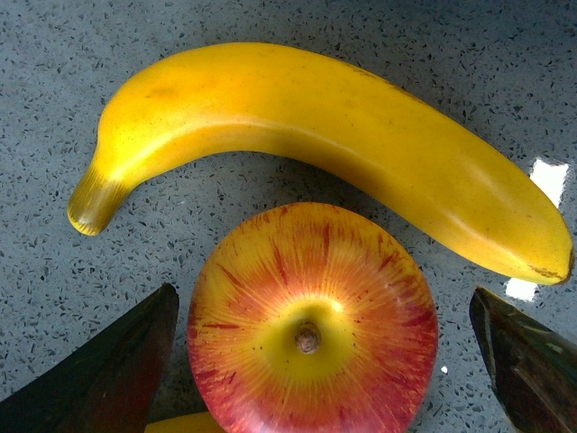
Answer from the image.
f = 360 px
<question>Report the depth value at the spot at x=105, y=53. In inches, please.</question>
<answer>7.0 inches</answer>
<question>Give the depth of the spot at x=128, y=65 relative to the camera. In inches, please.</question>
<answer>6.9 inches</answer>
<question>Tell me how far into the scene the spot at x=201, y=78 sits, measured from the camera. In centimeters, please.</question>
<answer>13.0 centimeters</answer>
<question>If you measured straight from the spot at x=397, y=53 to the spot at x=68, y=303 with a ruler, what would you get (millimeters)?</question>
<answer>189 millimeters</answer>
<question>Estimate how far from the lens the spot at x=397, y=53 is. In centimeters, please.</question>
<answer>16.8 centimeters</answer>
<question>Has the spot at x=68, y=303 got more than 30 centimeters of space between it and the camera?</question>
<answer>no</answer>
